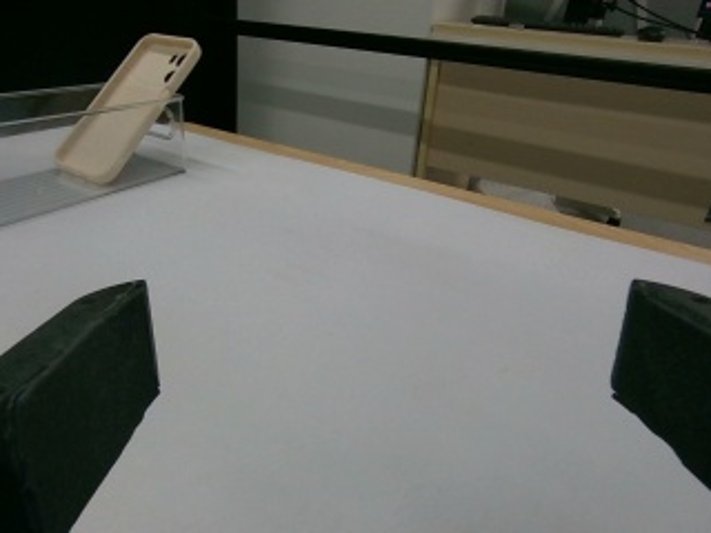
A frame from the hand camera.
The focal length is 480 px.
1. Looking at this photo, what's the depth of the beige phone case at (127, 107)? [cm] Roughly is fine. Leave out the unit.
40
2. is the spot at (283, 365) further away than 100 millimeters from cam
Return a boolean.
true
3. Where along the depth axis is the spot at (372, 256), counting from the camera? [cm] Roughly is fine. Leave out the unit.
35
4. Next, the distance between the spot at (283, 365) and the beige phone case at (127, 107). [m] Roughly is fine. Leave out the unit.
0.29
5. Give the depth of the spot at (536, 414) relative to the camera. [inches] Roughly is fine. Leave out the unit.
9
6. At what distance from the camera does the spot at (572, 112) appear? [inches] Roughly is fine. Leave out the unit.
52
